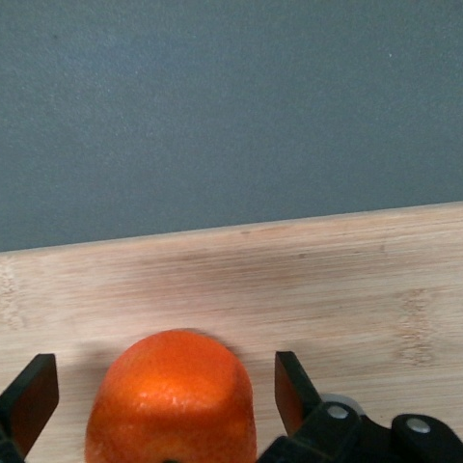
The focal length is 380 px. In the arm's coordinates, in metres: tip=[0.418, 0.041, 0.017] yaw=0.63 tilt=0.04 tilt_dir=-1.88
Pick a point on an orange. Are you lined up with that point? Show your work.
Orange: pixel (174, 399)
Spot straight below the gripper: (167, 376)
Gap right in the image ≈ 0.006 m
Gap up in the image ≈ 0.010 m, after correcting for the viewing angle (in raw pixels, the point is below the landing spot)
Image right, in the arm's axes = (cos(yaw), sin(yaw)) = (cos(0.63), sin(0.63)) = (0.808, 0.589)
Image up, in the arm's axes = (-sin(yaw), cos(yaw)) = (-0.589, 0.808)
Move = gap right × image right + gap up × image up = 0.006 × (0.808, 0.589) + 0.010 × (-0.589, 0.808) = (-0.001, 0.012) m
New position = tip + move = (0.418, 0.041) + (-0.001, 0.012) = (0.417, 0.053) m
Distance to move = √((-0.001)² + 0.012²) = 0.012 m
Lined up (within 0.02 m)? 0.012 < 0.02, so yes
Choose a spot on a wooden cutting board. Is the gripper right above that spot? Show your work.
Wooden cutting board: pixel (382, 298)
Spot straight below the gripper: (167, 376)
Gap right in the image ≈ 0.097 m
Gap up in the image ≈ 0.032 m
Image right, in the arm's axes = (cos(yaw), sin(yaw)) = (cos(0.63), sin(0.63)) = (0.808, 0.589)
Image up, in the arm's axes = (-sin(yaw), cos(yaw)) = (-0.589, 0.808)
Move = gap right × image right + gap up × image up = 0.097 × (0.808, 0.589) + 0.032 × (-0.589, 0.808) = (0.060, 0.083) m
New position = tip + move = (0.418, 0.041) + (0.060, 0.083) = (0.478, 0.124) m
Distance to move = √(0.060² + 0.083²) = 0.102 m
Lined up (within 0.02 m)? 0.102 ≥ 0.02, so no
